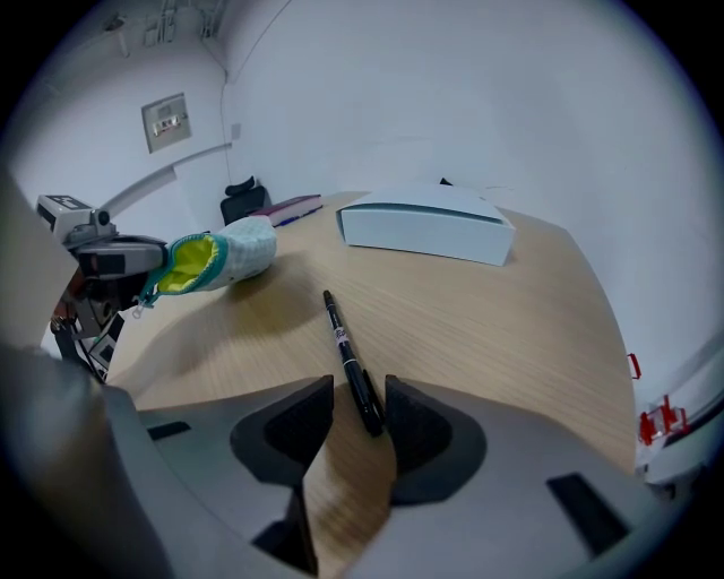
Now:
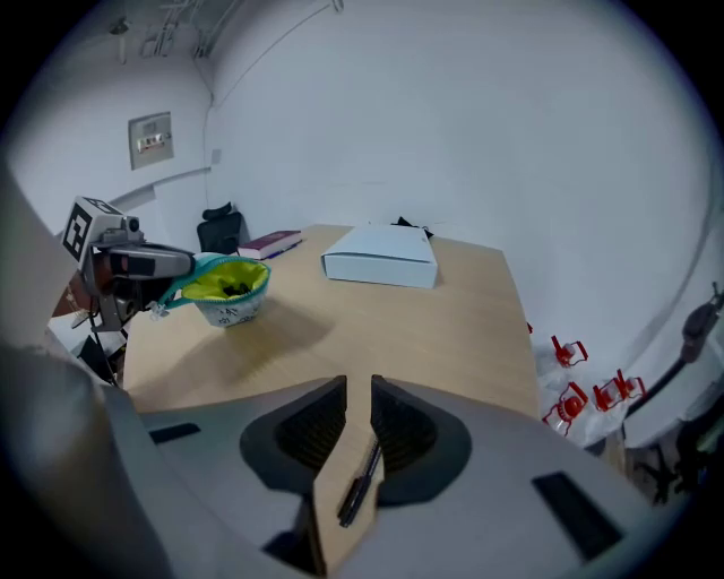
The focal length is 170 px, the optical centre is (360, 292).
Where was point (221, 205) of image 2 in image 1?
[243, 180]
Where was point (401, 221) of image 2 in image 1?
[444, 182]
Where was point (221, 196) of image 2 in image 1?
[243, 171]
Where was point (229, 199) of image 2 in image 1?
[251, 173]
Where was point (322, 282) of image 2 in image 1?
[340, 250]
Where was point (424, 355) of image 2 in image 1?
[506, 388]
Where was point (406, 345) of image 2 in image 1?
[475, 365]
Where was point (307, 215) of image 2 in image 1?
[331, 182]
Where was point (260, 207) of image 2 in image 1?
[283, 178]
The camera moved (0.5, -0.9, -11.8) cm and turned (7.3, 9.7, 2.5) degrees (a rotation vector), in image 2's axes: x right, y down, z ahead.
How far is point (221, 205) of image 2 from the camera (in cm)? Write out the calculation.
Match in image 1: (243, 180)
Lens distortion: too large to triangulate
Estimated depth: about 143.8 cm
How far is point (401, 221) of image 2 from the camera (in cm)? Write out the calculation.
Match in image 1: (444, 182)
Lens distortion: too large to triangulate
Estimated depth: about 72.4 cm
